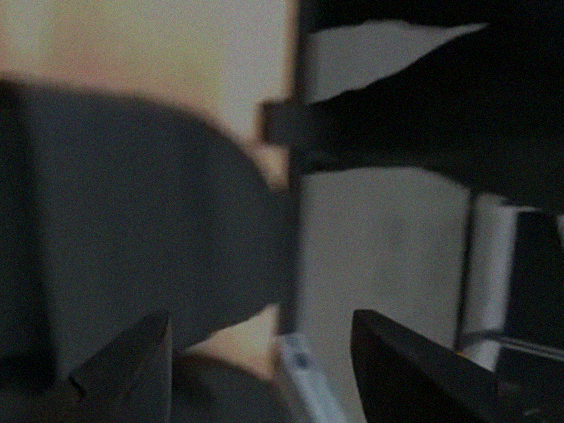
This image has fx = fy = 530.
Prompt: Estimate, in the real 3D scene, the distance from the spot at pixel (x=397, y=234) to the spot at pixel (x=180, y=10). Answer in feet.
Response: 5.2 feet.

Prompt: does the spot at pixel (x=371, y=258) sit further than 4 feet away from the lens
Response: Yes.

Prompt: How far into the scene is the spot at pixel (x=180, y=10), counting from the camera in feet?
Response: 0.9 feet.

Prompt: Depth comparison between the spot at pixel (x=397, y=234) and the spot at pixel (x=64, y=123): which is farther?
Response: The spot at pixel (x=397, y=234).

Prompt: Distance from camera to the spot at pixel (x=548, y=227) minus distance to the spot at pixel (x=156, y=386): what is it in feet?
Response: 6.5 feet.

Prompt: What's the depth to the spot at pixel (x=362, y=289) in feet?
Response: 5.5 feet.

